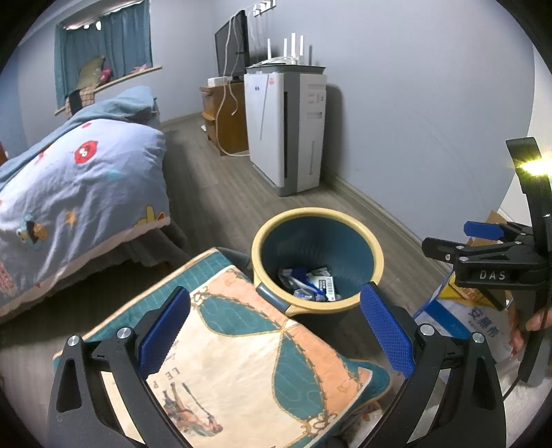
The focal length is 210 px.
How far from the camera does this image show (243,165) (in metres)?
1.268

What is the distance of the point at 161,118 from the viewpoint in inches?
91.06

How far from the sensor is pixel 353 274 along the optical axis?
0.501 m

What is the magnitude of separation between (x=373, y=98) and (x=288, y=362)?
841 millimetres

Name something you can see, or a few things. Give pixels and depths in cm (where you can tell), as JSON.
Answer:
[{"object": "cartoon quilt", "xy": [79, 193]}, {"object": "patterned cushion", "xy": [242, 362], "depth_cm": 27.6}, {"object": "white air purifier", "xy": [286, 131], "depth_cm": 79.3}, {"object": "wooden cabinet", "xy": [224, 114], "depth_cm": 119.3}]

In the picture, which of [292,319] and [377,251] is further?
[377,251]

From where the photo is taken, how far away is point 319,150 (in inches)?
36.67

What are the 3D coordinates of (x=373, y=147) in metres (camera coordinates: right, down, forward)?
(0.383, -0.316, 0.731)

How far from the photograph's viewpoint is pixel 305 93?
0.715 m

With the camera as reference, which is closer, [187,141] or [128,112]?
[128,112]

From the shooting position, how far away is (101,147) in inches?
13.72

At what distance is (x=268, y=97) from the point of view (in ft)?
2.426

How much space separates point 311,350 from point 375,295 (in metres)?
0.248

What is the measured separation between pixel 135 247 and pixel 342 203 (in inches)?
33.92

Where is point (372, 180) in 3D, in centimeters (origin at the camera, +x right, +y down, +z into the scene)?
(40.0, -19.7, 80.7)

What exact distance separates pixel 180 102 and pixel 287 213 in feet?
9.163

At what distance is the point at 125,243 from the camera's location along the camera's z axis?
465mm

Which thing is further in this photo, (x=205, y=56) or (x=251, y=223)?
(x=205, y=56)
